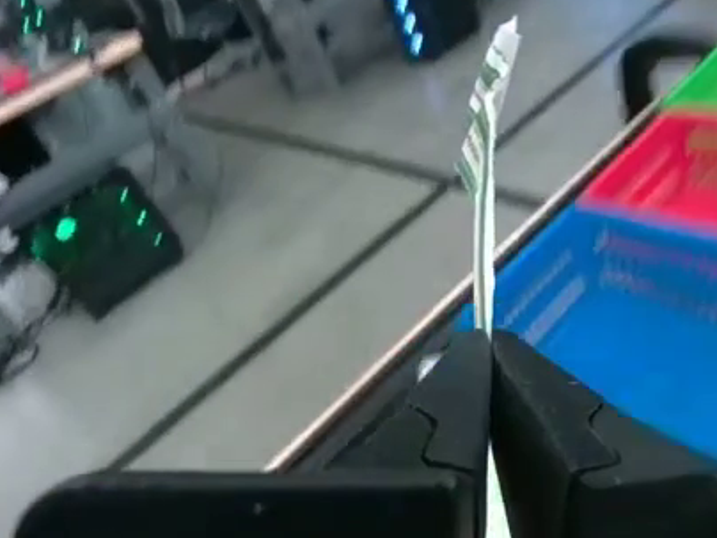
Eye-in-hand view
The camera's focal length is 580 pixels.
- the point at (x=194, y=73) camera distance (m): 4.5
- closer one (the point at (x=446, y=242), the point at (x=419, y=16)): point at (x=446, y=242)
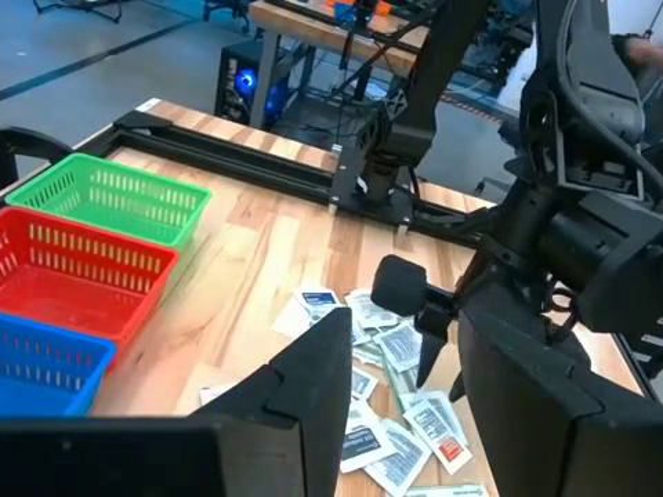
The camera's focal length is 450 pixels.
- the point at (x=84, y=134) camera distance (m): 2.3
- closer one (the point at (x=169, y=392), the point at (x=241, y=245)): point at (x=169, y=392)
